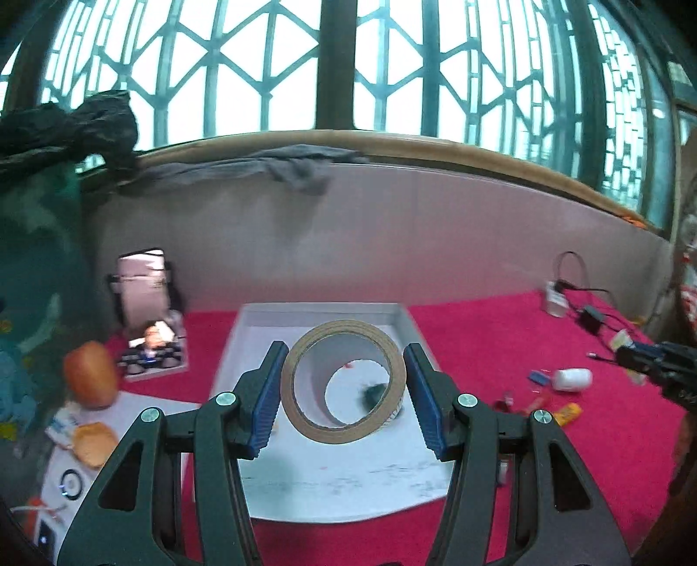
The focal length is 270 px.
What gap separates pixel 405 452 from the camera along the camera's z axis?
0.785 feet

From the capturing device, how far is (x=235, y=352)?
1.082 ft

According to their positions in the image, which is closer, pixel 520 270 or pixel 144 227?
pixel 144 227

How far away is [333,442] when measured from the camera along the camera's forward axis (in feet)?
0.284

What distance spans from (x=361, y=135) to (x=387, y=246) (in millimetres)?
187

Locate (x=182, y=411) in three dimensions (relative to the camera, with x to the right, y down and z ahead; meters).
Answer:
(-0.194, 0.150, 0.254)

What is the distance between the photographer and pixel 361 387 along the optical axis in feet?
1.048

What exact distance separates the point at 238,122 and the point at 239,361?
500 mm

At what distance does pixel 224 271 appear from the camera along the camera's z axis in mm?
404

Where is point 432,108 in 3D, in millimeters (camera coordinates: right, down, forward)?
(207, -422, 513)

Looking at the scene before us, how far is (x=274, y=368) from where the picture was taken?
0.097m

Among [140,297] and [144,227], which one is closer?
[140,297]

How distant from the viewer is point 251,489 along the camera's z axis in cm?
18.9

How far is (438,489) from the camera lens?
19.7 centimetres

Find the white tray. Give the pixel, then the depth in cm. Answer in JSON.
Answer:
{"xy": [405, 322], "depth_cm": 40.0}

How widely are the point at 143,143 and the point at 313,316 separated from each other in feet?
1.908

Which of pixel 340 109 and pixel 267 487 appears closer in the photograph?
pixel 267 487

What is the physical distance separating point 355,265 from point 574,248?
616 millimetres
